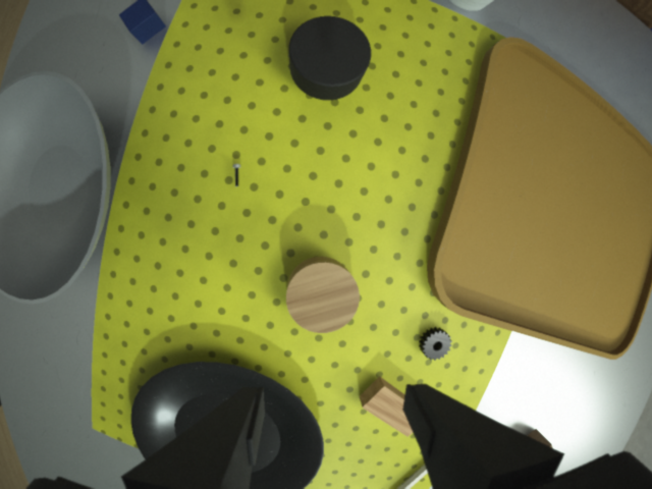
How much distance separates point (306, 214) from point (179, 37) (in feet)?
0.575

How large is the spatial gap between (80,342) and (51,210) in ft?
0.391

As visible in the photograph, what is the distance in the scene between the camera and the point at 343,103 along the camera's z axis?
0.755 ft

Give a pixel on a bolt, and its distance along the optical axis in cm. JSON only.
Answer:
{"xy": [236, 173], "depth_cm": 22.6}

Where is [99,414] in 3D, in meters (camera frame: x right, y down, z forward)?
(-0.215, 0.164, 0.242)

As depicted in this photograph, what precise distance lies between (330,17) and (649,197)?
1.289 feet

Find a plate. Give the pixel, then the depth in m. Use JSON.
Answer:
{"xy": [209, 387], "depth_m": 0.239}

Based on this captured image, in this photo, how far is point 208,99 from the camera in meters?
0.221

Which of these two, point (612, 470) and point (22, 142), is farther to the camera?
point (22, 142)

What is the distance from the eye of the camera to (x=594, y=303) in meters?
0.268

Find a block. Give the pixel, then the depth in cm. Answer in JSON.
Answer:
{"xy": [386, 404], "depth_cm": 24.3}

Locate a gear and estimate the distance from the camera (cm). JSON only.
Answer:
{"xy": [438, 346], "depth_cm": 25.2}

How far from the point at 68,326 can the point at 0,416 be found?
2.086 meters

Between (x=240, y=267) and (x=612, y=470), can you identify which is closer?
(x=612, y=470)

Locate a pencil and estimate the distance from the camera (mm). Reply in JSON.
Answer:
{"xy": [414, 478], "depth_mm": 267}

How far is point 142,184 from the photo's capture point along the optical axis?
22.4 centimetres

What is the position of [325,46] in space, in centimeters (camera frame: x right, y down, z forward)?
(0.1, -12.9, 19.3)

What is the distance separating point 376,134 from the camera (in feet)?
0.770

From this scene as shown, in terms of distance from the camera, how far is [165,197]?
0.227m

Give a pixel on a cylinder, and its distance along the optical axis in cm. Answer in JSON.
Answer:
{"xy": [322, 294], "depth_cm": 21.8}

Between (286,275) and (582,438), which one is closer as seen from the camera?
(286,275)

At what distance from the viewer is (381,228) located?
0.797ft

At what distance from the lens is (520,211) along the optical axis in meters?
0.248
